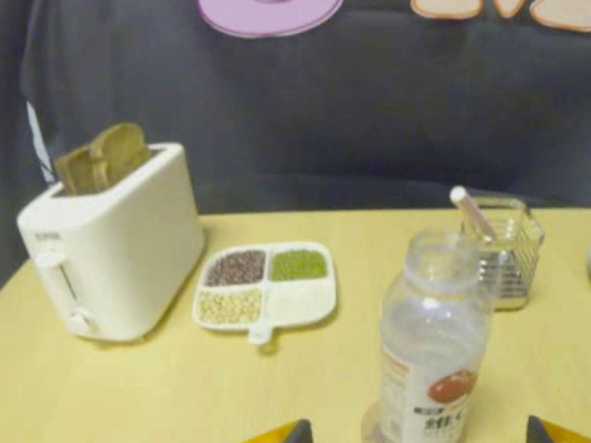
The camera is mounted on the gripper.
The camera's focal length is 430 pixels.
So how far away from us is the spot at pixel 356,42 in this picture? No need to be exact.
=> Somewhere near 62 cm.
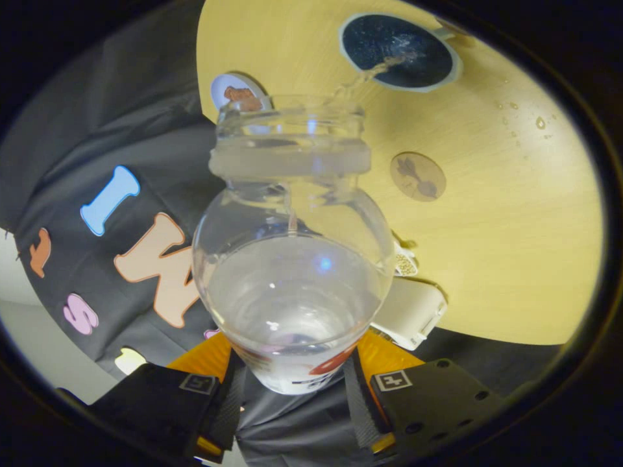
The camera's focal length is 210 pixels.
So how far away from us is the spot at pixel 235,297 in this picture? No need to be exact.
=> Somewhere near 6 cm.
